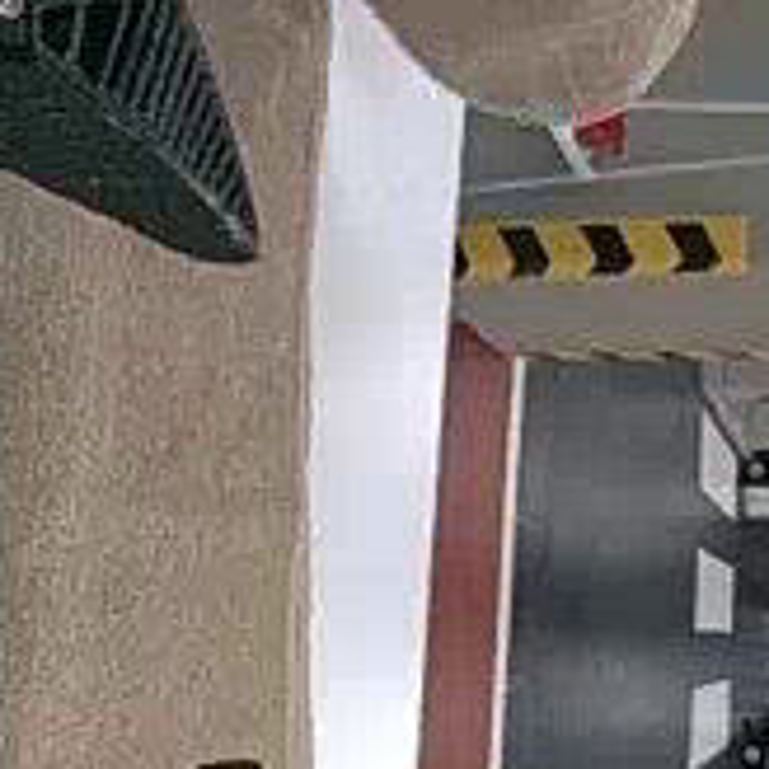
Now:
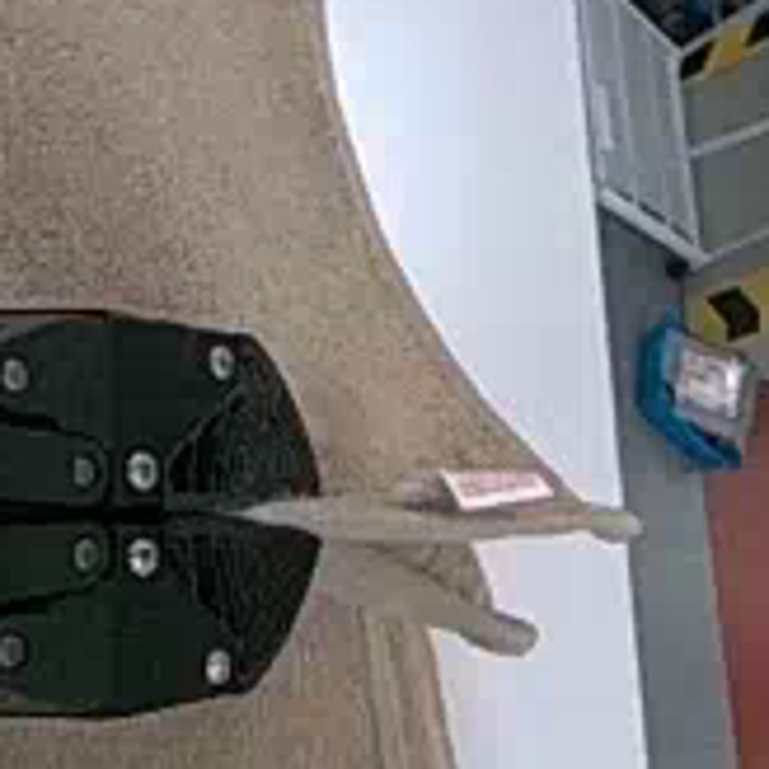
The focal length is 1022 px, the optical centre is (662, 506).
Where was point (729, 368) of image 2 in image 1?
hidden
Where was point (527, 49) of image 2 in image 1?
[422, 237]
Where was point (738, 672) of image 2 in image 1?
hidden
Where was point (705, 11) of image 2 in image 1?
out of view
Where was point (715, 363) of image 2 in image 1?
hidden
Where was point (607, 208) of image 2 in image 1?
hidden
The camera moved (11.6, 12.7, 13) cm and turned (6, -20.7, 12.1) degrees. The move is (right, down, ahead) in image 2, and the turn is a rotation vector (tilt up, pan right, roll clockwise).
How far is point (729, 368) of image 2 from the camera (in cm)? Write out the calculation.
Match in image 1: hidden, so can't triangulate
Depth ≈ 210.0 cm
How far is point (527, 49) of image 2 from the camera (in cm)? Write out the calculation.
Match in image 1: (422, 237)
Lens distortion: small
Corrected for the turn = (422, 237) rotated by (-6, 20.7, -12.1) degrees = (757, 370)
Shift in y = 370 - 49 = 321 px
Pixels from centre = 370 - 506 = -136 px
Depth = (focal length · move down - pixels from centre · move ahead) / shift = (1022 · 12.7 - (-136) · 13) / 321 = (12979.4 - (-1768)) / 321 = 14747.4 / 321 = 45.9 cm
